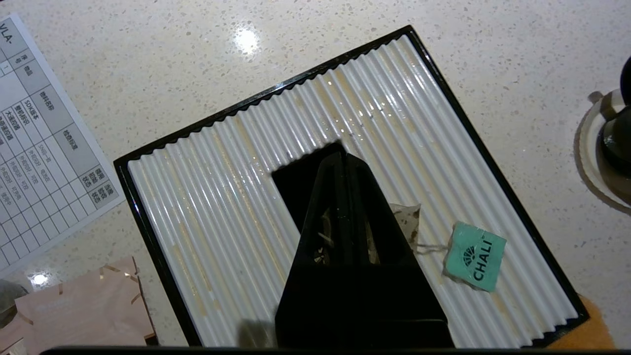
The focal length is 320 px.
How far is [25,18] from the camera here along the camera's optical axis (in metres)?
0.292

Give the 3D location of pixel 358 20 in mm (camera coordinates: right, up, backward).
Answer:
(40, 150, -298)

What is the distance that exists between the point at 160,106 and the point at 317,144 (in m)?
0.217

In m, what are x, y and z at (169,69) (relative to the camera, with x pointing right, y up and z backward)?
(-0.132, 0.102, -0.289)

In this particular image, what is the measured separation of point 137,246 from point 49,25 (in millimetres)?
221

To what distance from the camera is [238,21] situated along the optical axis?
0.968 feet

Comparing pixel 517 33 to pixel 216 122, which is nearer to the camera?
pixel 216 122

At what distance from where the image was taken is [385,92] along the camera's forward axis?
0.422 feet

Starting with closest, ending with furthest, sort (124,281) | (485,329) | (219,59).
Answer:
(485,329), (124,281), (219,59)

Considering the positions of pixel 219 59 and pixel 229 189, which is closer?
pixel 229 189

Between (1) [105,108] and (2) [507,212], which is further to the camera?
(1) [105,108]

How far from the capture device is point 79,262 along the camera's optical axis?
258mm

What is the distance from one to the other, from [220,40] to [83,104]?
134 mm

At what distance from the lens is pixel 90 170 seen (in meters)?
0.272

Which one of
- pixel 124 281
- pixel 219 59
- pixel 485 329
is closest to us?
pixel 485 329

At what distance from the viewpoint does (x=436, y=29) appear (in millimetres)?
299

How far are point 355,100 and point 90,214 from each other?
0.252 m

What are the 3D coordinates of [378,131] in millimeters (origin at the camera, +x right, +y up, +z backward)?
(24, 20, -125)

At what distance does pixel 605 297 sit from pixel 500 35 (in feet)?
0.807

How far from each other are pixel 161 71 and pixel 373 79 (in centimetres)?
23.4

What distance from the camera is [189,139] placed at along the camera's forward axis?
0.125 meters

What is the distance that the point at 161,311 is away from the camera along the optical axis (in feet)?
0.834

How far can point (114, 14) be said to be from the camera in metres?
0.297
